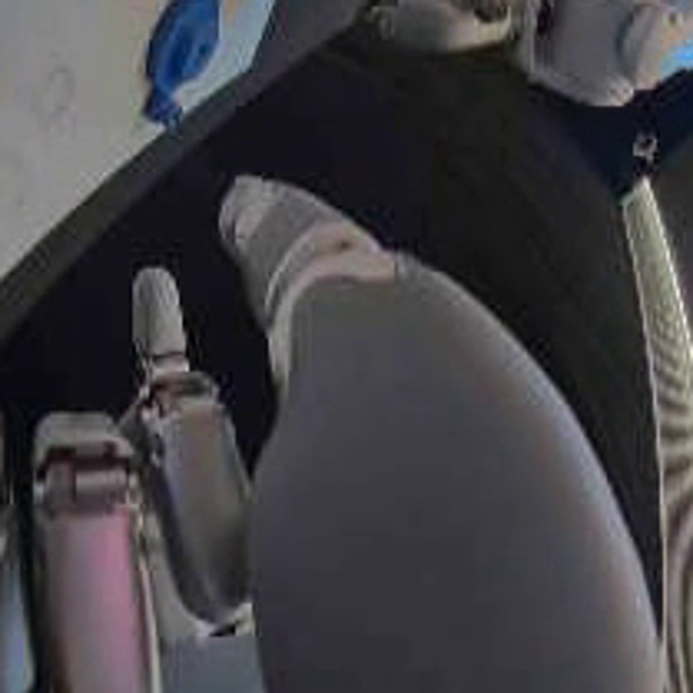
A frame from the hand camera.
From the viewpoint of this photo, the spot at 81,77 is 0.18 m away.
The estimated distance from the spot at 41,207 to the spot at 61,147 is 0.03 m.
The estimated depth of the spot at 1,353 from the camera is 0.26 m.
Looking through the camera, the spot at 77,180 is about 0.23 m away.
